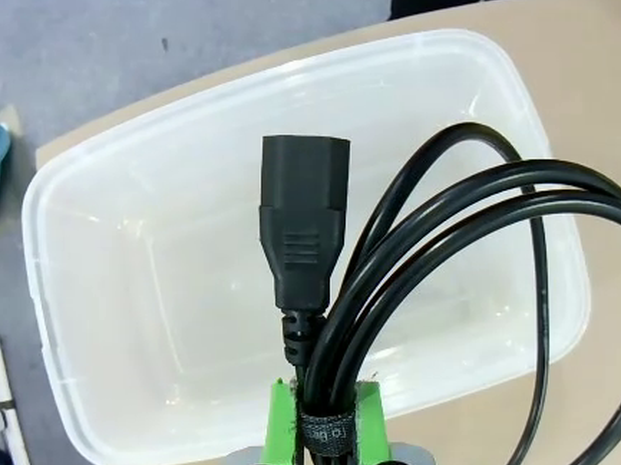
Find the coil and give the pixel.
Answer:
(541, 260)

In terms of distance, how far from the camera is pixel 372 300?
130 millimetres

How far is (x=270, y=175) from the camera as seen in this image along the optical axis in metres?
0.128

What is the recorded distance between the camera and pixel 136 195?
359 mm

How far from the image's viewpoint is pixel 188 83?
0.443 metres

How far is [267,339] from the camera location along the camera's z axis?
393mm

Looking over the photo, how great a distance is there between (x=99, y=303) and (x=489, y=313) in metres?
0.300

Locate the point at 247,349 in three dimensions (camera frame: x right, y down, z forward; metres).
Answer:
(-0.049, 0.090, 0.394)

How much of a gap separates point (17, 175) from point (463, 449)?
1.568m

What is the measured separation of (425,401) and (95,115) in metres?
1.463

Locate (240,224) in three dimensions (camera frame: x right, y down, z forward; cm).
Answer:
(-5.5, -0.7, 40.6)

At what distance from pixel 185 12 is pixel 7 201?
0.808 meters

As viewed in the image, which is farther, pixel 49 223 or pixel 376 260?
pixel 49 223

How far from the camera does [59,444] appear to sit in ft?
4.309

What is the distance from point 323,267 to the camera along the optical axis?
12.9 centimetres

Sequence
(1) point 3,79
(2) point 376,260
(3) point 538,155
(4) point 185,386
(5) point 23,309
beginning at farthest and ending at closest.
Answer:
(1) point 3,79, (5) point 23,309, (4) point 185,386, (3) point 538,155, (2) point 376,260

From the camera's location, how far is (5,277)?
1.424 m

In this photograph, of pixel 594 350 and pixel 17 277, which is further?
pixel 17 277
